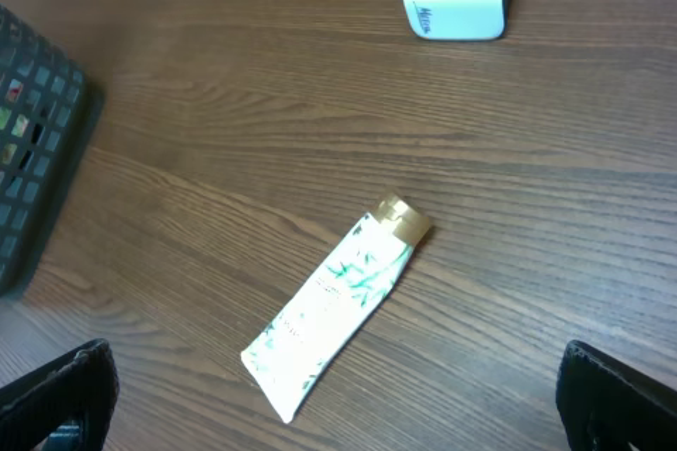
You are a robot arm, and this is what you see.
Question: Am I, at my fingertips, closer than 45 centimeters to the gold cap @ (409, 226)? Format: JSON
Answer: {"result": true}

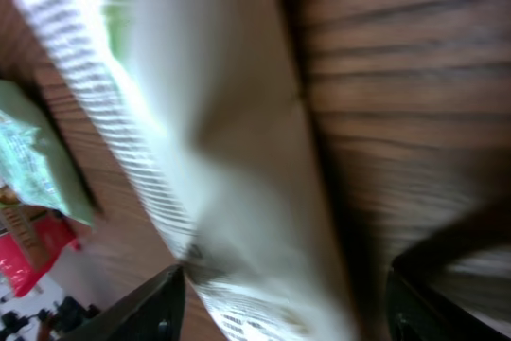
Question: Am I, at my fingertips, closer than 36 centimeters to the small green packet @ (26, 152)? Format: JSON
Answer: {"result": true}

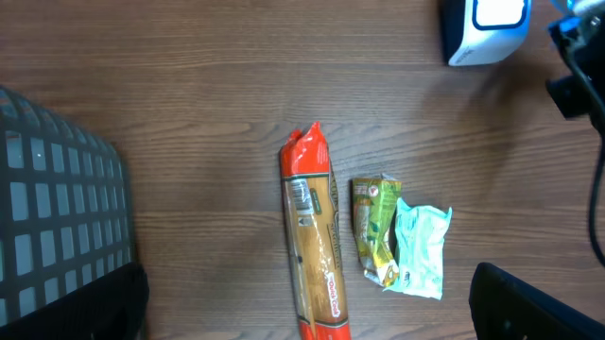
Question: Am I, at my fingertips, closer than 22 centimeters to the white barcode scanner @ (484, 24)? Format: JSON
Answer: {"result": false}

